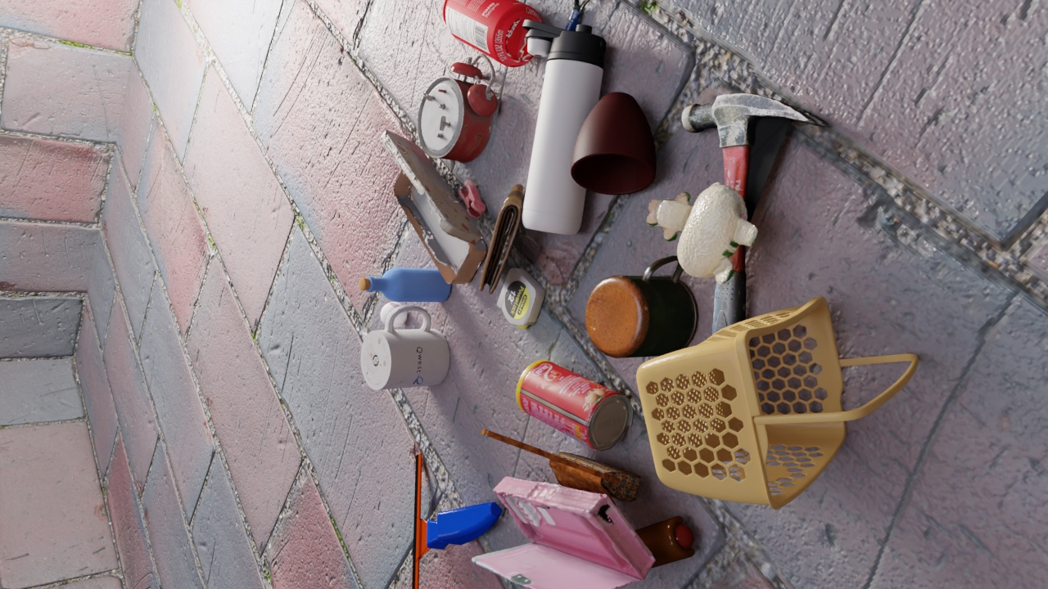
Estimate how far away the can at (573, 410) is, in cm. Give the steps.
Opposite edges: (519, 377), (626, 431)
True size ≈ 13.4 cm
Size in the image = √((626 - 519)² + (431 - 377)²) = 120 px
Focal length ≈ 750 px
Depth = focal length · true size / size in the image = 750 · 13.4 / 120 = 83.8 cm
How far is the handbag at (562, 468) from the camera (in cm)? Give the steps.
Opposite edges: (481, 433), (641, 479)
True size ≈ 16.9 cm
Size in the image = √((641 - 481)² + (479 - 433)²) = 166 px
Depth = focal length · true size / size in the image = 750 · 16.9 / 166 = 76.4 cm
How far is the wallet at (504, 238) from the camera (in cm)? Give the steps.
Opposite edges: (520, 184), (486, 288)
True size ≈ 13.5 cm
Size in the image = √((520 - 486)² + (288 - 184)²) = 109 px
Depth = focal length · true size / size in the image = 750 · 13.5 / 109 = 92.9 cm
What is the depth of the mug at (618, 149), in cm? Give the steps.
Opposite edges: (613, 92), (613, 195)
True size ≈ 10.9 cm
Size in the image = 195 - 92 = 103 px
Depth = focal length · true size / size in the image = 750 · 10.9 / 103 = 79.4 cm
